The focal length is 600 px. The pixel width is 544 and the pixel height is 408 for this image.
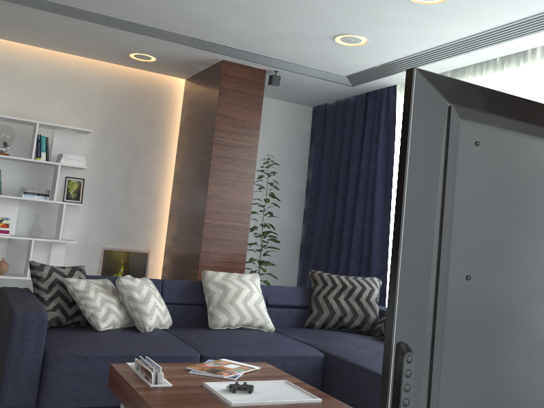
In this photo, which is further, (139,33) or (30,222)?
(30,222)

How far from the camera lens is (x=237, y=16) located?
4336 mm

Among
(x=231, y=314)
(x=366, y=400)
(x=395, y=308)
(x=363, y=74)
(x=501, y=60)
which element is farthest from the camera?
(x=363, y=74)

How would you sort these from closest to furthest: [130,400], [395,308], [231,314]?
[395,308], [130,400], [231,314]

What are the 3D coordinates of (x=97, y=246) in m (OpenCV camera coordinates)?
(-1.76, 0.43, 6.17)

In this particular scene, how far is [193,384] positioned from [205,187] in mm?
3070

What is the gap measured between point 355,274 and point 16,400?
3.70 meters

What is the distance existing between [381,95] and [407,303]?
5291 mm

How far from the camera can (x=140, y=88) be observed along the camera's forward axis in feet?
20.8

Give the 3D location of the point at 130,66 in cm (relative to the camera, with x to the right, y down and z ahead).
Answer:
(-146, -141, 614)

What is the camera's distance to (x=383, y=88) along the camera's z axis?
597 cm

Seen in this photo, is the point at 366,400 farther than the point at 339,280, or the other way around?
the point at 339,280

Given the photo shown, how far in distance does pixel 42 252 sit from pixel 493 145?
221 inches

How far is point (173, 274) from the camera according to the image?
6.00 m

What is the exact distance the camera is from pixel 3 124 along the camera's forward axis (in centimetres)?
553

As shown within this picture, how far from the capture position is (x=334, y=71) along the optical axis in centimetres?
552

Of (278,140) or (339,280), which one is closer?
(339,280)

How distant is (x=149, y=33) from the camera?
4.94 m

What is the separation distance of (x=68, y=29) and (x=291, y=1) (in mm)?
2190

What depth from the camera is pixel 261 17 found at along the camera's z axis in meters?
4.31

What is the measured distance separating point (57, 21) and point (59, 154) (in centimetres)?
140

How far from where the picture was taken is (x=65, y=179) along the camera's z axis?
602 cm

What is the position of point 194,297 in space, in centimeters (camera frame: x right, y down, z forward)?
(-56, 67, 438)
